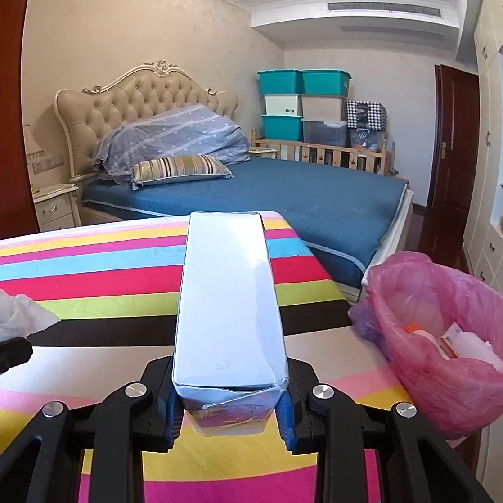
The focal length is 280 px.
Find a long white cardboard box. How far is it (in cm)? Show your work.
Pixel: (227, 298)
Edges: (177, 323), (281, 323)
Size in pixels = 281 − 177 = 104 px
True size ≈ 3.4 cm
Distance from the camera = focal length × true size / size in pixels = 280 × 3.4 / 104 = 9.2 cm
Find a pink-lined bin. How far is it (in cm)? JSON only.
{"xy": [452, 379], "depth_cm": 14.7}
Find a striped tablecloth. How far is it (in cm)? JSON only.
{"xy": [119, 285], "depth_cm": 33.5}
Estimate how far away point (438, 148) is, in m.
2.513
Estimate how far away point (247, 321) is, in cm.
8.8
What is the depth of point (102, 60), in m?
1.608
